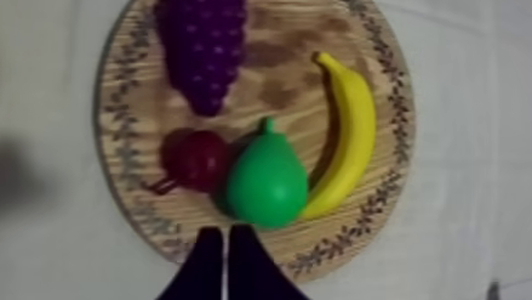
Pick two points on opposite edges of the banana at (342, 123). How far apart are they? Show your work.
Real size ≈ 13.2 cm
Endpoints: (335, 207), (348, 68)
Apparent size = √((348 - 335)² + (207 - 68)²) = 140 px
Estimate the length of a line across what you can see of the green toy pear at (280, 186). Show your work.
Real size ≈ 6.8 cm
Endpoints: (238, 157), (305, 204)
Apparent size = √((305 - 238)² + (204 - 157)²) = 82 px
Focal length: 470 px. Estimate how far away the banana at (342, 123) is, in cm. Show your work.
Depth = focal length × real size / apparent size = 470 × 13.2 / 140 = 44.3 cm
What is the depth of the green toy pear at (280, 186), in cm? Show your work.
Depth = focal length × real size / apparent size = 470 × 6.8 / 82 = 39.0 cm
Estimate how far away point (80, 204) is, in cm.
38.1
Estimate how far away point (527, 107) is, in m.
0.557
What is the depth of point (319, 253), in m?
0.432
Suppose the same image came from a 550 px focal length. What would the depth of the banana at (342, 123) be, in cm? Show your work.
Depth = focal length × real size / apparent size = 550 × 13.2 / 140 = 51.9 cm
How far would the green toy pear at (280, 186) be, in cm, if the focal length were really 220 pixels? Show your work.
Depth = focal length × real size / apparent size = 220 × 6.8 / 82 = 18.2 cm
